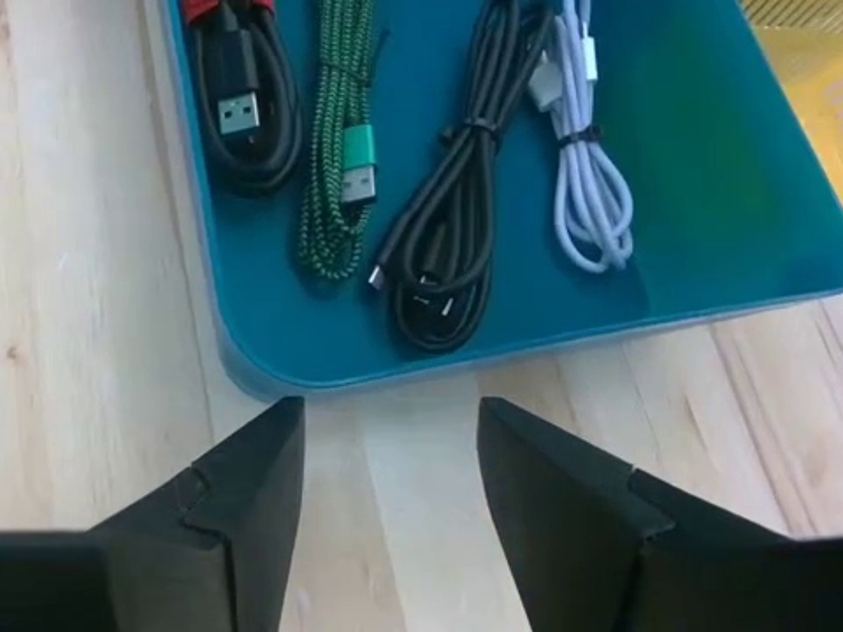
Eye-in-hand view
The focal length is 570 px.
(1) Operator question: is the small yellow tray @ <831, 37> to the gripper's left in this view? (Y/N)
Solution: N
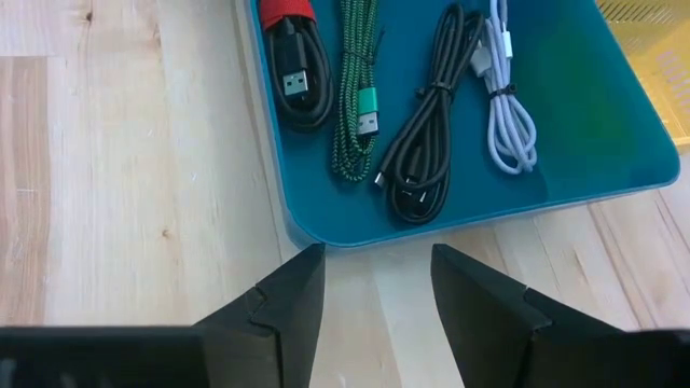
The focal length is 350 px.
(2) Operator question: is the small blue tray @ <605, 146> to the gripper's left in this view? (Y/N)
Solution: N
